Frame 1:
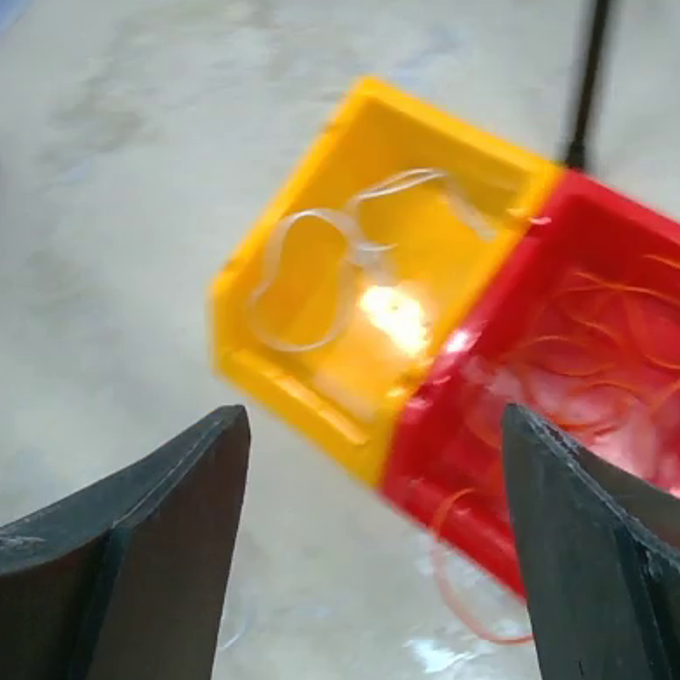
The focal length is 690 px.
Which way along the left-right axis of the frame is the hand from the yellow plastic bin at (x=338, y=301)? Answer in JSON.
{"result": "right"}
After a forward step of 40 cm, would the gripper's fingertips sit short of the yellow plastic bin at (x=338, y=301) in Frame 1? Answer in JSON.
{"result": false}
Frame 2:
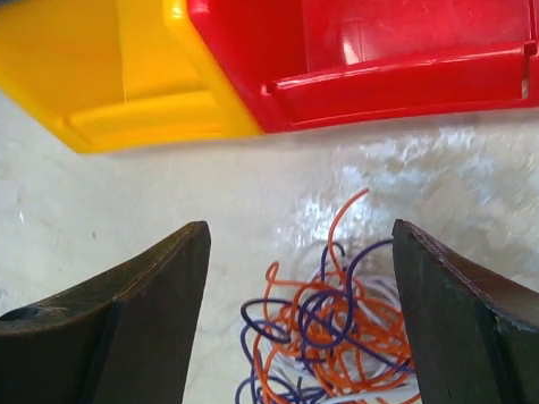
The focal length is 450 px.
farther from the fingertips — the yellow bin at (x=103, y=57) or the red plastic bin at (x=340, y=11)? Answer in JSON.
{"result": "yellow bin"}
